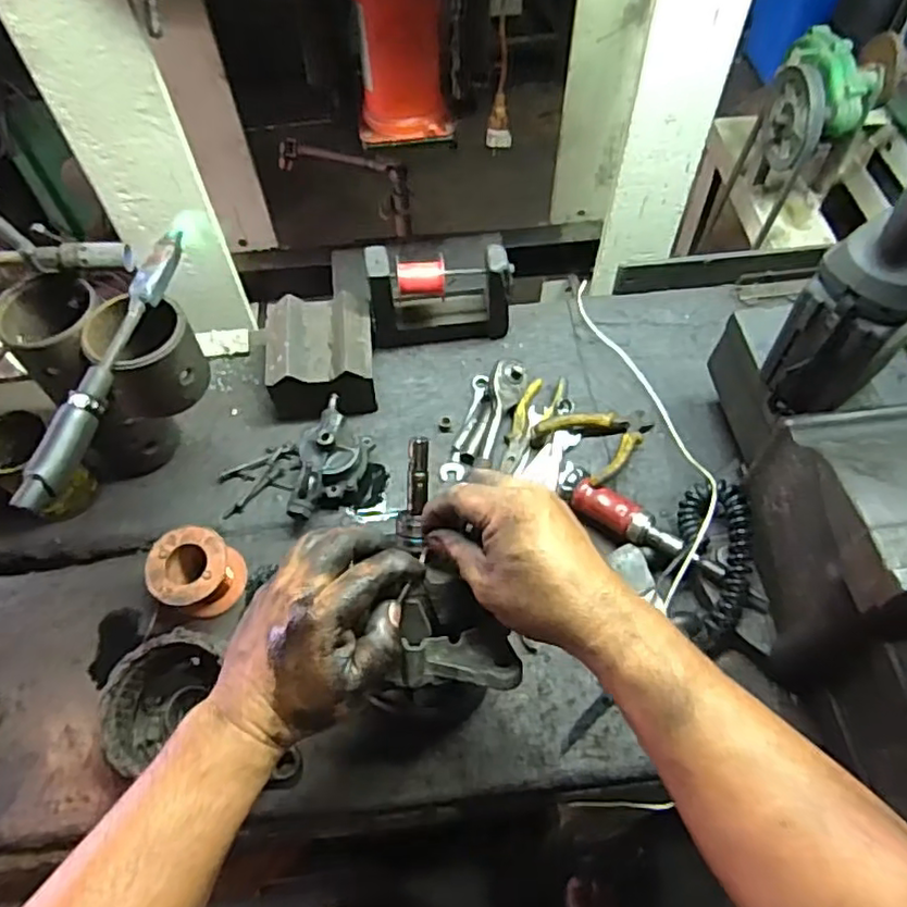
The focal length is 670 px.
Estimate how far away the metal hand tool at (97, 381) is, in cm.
56.8
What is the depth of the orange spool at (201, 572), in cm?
69.2
